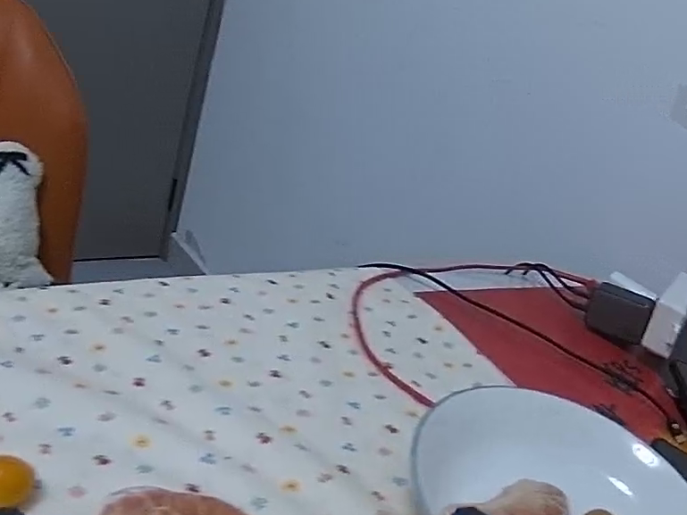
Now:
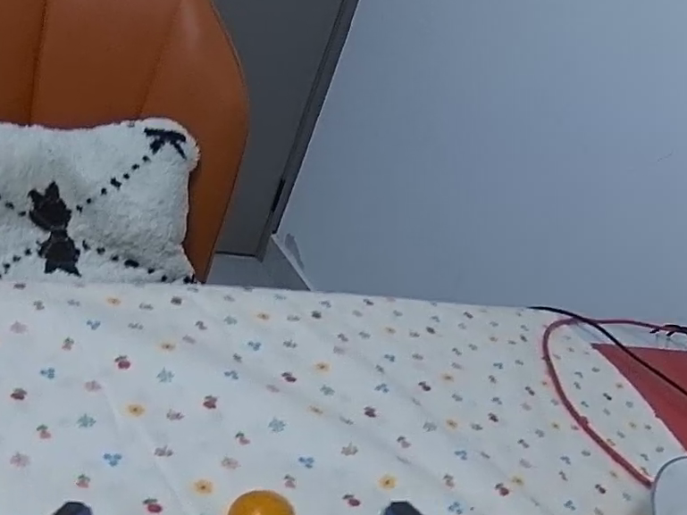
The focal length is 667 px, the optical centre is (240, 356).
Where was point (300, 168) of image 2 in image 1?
[191, 165]
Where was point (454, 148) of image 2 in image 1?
[326, 125]
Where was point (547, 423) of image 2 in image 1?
[338, 373]
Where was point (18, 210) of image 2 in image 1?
out of view
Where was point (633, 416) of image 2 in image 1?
[451, 356]
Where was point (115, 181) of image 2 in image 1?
out of view
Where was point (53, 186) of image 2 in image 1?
out of view
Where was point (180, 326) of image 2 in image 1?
out of view
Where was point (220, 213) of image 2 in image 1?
[71, 221]
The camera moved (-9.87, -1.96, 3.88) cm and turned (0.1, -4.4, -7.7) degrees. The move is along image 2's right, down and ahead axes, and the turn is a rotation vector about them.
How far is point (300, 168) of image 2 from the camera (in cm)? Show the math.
In image 1: (191, 165)
Lens distortion: too large to triangulate
Estimated depth ~ 193.0 cm
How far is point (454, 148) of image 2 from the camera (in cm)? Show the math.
In image 1: (326, 125)
Lens distortion: too large to triangulate
Estimated depth ~ 133.2 cm
